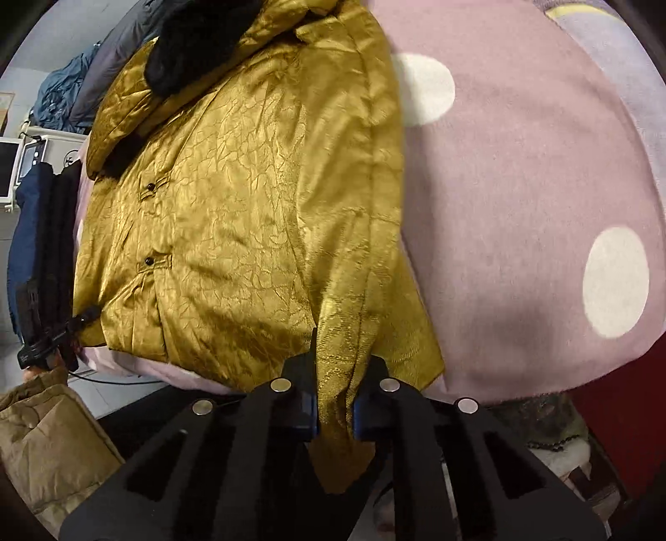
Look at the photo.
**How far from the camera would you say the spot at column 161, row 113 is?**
Approximately 18.7 centimetres.

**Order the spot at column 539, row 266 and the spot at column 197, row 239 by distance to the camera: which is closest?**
The spot at column 539, row 266.

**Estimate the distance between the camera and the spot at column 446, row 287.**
Approximately 13.3 centimetres.

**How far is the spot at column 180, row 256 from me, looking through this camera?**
Approximately 18.8 centimetres.

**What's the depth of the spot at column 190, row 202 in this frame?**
Approximately 18.4 centimetres.

